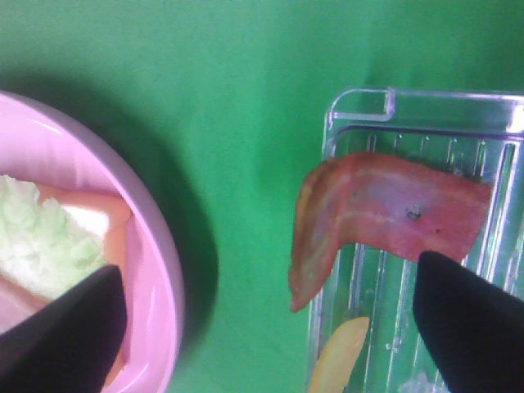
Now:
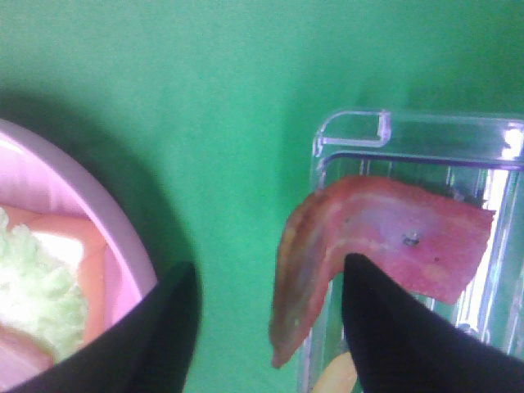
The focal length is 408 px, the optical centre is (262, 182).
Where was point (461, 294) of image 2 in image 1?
[460, 263]
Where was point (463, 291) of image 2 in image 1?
[463, 260]
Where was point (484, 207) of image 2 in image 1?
[482, 182]
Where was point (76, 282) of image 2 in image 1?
[102, 251]
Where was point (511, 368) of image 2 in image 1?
on the gripper
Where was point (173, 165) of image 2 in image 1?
[192, 145]
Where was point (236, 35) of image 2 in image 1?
[252, 22]
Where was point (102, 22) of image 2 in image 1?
[126, 10]
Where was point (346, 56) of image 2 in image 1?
[355, 41]
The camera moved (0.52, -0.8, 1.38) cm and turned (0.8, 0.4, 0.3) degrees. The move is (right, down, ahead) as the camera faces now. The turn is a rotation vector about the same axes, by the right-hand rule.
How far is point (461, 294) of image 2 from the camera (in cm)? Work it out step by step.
In image 1: (460, 263)
Lens distortion: small
With the camera's turn undone = (460, 263) rotated by (-0.8, -0.4, -0.3) degrees = (457, 268)
Shift in y = 268 - 294 = -26 px
Pixels from centre = 268 - 182 = 86 px
Depth = (focal length * move down - pixels from centre * move ahead) / shift = (408 * (-0.8) - 86 * 1.38) / (-26) = (-326.4 - 118.68) / (-26) = -445.08 / (-26) = 17.1 cm
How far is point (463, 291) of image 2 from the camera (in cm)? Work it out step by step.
In image 1: (463, 260)
Lens distortion: small
With the camera's turn undone = (463, 260) rotated by (-0.8, -0.4, -0.3) degrees = (460, 265)
Shift in y = 265 - 291 = -26 px
Pixels from centre = 265 - 182 = 83 px
Depth = (focal length * move down - pixels from centre * move ahead) / shift = (408 * (-0.8) - 83 * 1.38) / (-26) = (-326.4 - 114.54) / (-26) = -440.94 / (-26) = 17.0 cm
